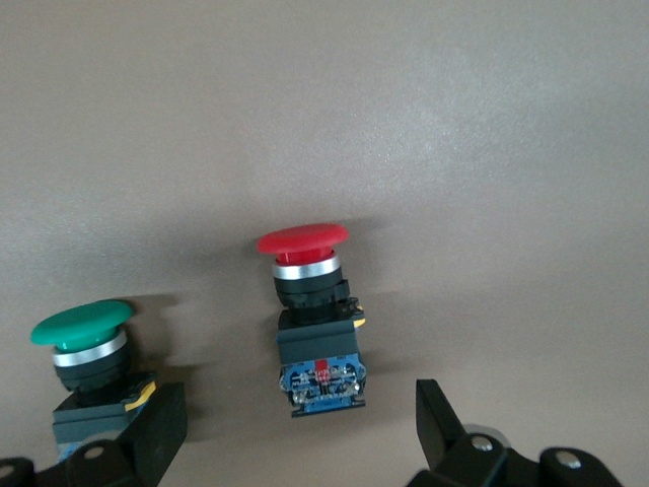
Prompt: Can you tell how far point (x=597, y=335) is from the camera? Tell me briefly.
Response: Roughly 0.191 meters from the viewpoint.

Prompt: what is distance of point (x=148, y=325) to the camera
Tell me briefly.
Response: About 0.191 meters.

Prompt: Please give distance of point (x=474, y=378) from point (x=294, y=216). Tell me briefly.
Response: roughly 0.119 meters

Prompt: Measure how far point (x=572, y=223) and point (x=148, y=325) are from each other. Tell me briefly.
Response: My estimate is 0.209 meters.

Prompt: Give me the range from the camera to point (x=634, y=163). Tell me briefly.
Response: Somewhere near 0.180 meters.

